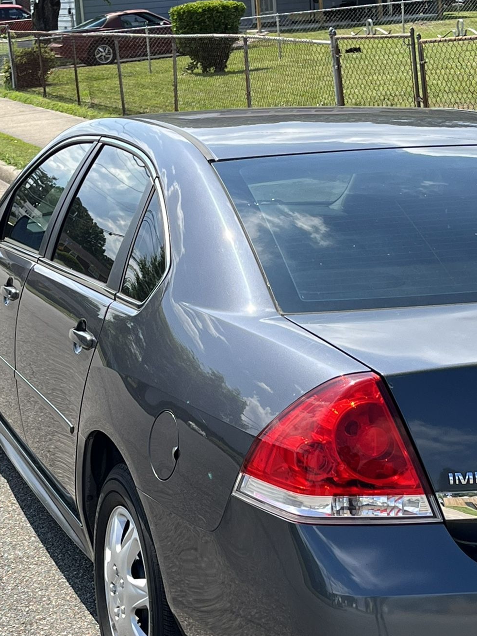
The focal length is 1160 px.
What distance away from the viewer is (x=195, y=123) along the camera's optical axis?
150 inches

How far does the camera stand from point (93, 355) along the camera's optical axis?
3.34 meters

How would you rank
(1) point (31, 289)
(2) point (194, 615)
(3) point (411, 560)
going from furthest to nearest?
(1) point (31, 289) → (2) point (194, 615) → (3) point (411, 560)

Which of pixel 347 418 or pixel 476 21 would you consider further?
pixel 476 21

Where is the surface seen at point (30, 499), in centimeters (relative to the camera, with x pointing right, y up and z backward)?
(-88, -76, -489)

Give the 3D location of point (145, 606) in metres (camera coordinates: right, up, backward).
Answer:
(-0.24, -0.76, -3.06)

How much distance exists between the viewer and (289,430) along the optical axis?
2406 mm

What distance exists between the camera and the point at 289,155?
3404mm

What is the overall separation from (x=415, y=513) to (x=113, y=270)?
4.74 feet

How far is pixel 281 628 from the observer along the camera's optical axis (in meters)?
2.42

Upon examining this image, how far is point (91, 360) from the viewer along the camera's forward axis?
11.0 feet

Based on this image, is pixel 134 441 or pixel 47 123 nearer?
pixel 134 441

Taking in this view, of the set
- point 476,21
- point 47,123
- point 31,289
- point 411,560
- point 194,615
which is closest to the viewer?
point 411,560

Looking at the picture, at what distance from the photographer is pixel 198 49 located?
79.0 ft

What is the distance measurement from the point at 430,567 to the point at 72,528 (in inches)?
66.4

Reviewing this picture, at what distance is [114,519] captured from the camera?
10.6 ft

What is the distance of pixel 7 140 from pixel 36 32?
709cm

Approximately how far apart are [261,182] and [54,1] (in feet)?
114

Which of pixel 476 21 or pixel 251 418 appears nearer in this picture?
pixel 251 418

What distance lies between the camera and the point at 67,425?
11.9 feet

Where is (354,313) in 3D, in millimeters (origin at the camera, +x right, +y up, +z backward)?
(269, 10, -2688)

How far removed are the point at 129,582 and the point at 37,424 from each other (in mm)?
1064

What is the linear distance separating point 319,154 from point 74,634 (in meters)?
1.68
